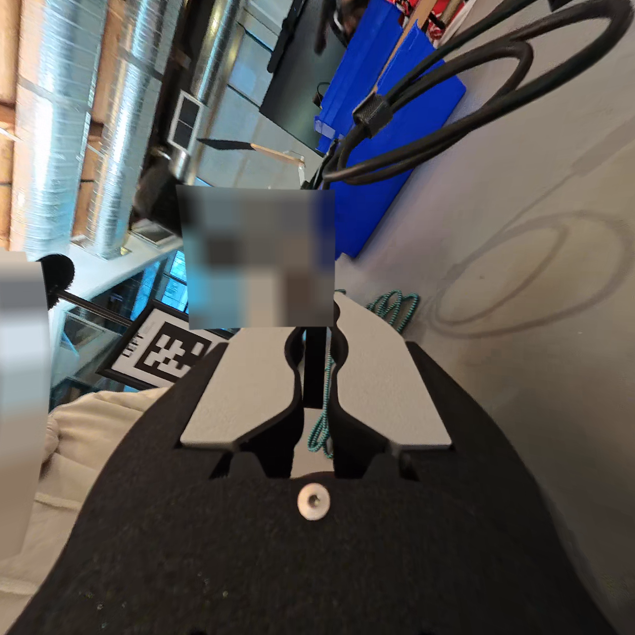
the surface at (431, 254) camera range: 23.8 cm
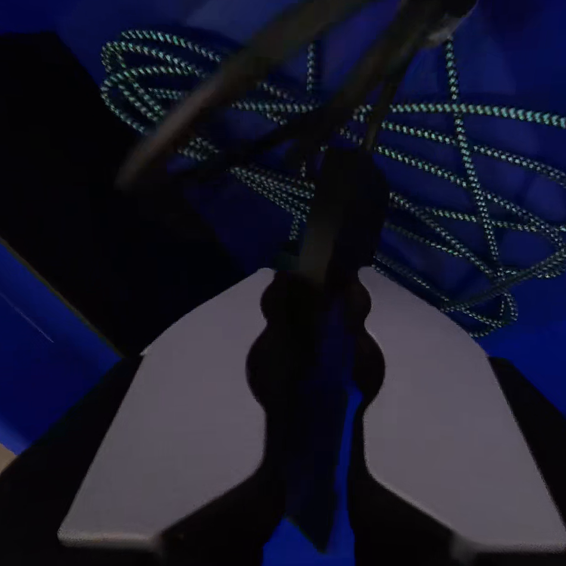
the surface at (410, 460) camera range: 7.0 cm
